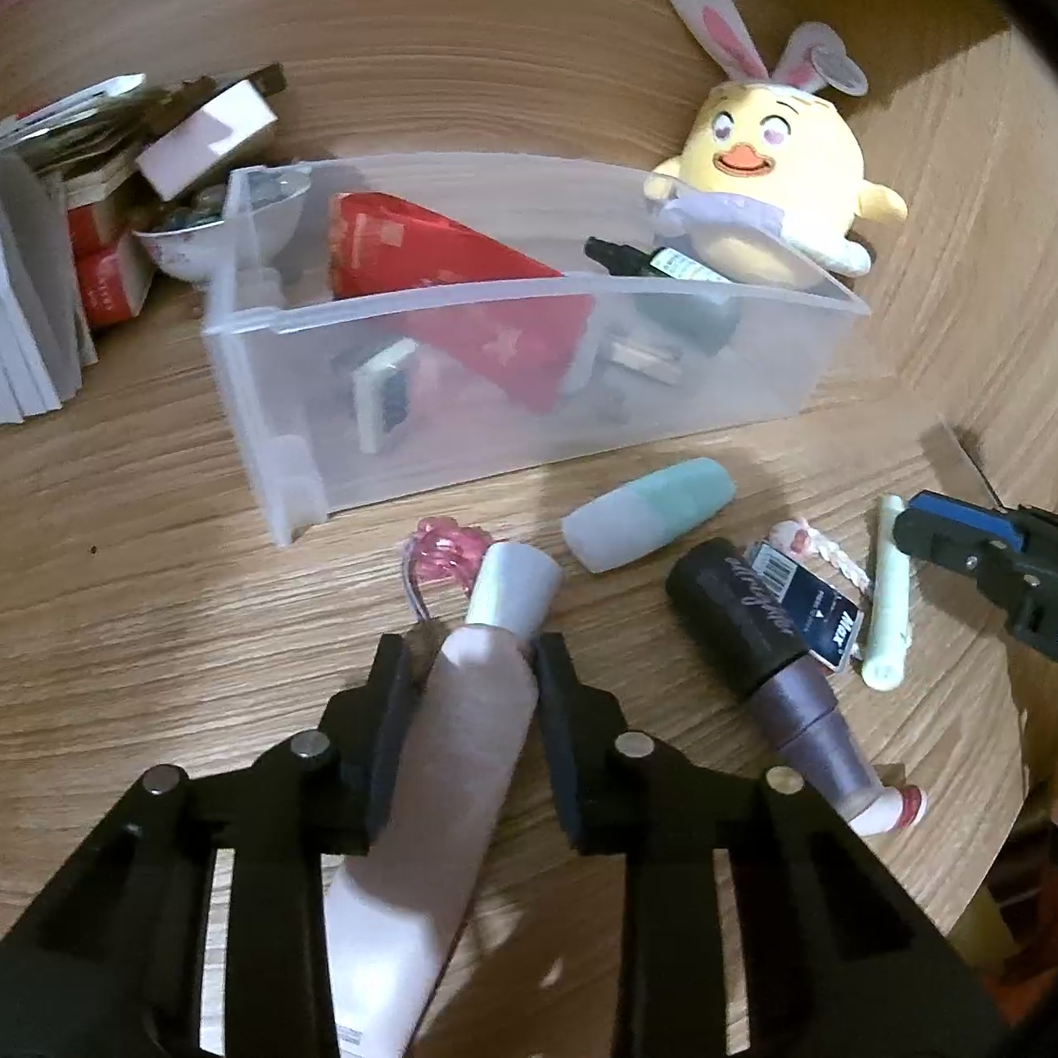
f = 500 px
Pushing the yellow plush chick at [776, 189] to the mint-and-white capsule at [647, 513] moves it, in depth from the camera, closer
Against the dark dropper bottle at [654, 259], in depth from the camera, the pale pink tube at [466, 764] is closer.
Carrying the dark dropper bottle at [654, 259] to the small navy packet at [815, 603] means a horizontal move to the right in the frame.
The horizontal direction the red pouch at [433, 253] must move in the image to reach the mint-and-white capsule at [647, 513] is right.
Since the pale pink tube at [466, 764] won't move, the dark dropper bottle at [654, 259] must go to the left in the image to meet it.
The yellow plush chick at [776, 189] lies, in relation to the pink clip at [445, 553], on the right side of it in the image.
Toward the pink clip at [445, 553], the pale pink tube at [466, 764] must move in the image in this vertical direction: up.
